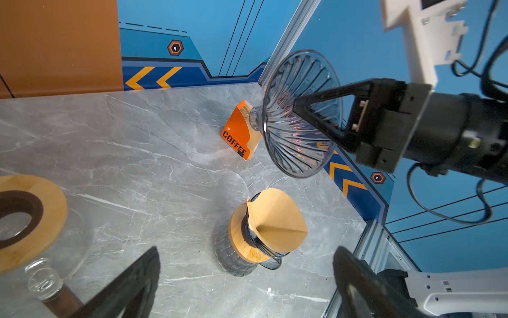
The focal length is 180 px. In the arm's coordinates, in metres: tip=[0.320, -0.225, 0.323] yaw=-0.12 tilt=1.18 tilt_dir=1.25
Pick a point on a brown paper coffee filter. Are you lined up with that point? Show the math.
Brown paper coffee filter: pixel (274, 217)
Spot straight below the gripper: (168, 293)
Error right in the picture ≈ 0.137 m
Error up in the picture ≈ 0.097 m
Picture right, in the arm's axes = (cos(yaw), sin(yaw)) = (cos(-0.12), sin(-0.12)) = (0.993, -0.120)
Picture up, in the arm's axes = (-sin(yaw), cos(yaw)) = (0.120, 0.993)
Move = error right * picture right + error up * picture up = 0.137 * (0.993, -0.120) + 0.097 * (0.120, 0.993) = (0.148, 0.080) m
Goal = tip + move = (0.320, -0.225) + (0.148, 0.080) = (0.468, -0.145) m
Length of the move = sqrt(0.148^2 + 0.080^2) = 0.168 m
Lined up (within 0.02 m)? 0.168 >= 0.02, so no
